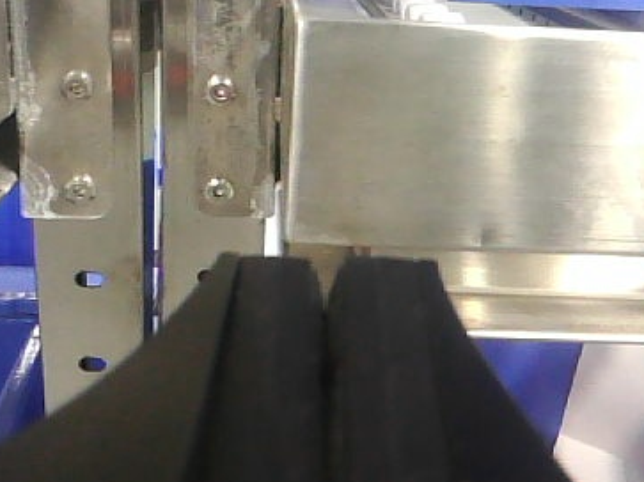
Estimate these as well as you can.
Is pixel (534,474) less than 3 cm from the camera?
no
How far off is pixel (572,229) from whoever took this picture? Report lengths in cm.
around 26.2 cm
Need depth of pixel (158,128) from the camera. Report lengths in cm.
around 37.8 cm
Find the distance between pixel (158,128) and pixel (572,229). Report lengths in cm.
around 19.1 cm
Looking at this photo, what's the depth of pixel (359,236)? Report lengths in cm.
around 23.7 cm
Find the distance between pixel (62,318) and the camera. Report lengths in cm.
around 42.2 cm
